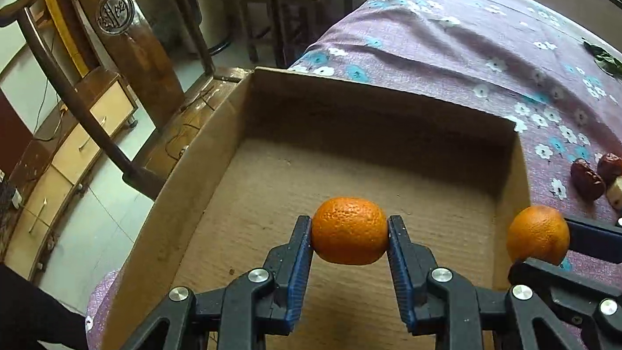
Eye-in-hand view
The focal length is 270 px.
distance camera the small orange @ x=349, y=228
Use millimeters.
104 millimeters

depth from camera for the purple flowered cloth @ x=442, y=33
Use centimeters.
32.3 centimeters

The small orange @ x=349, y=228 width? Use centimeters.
3.2 centimeters

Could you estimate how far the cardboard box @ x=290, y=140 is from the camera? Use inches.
7.8 inches

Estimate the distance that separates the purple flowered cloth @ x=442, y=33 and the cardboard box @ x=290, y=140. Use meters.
0.258 meters

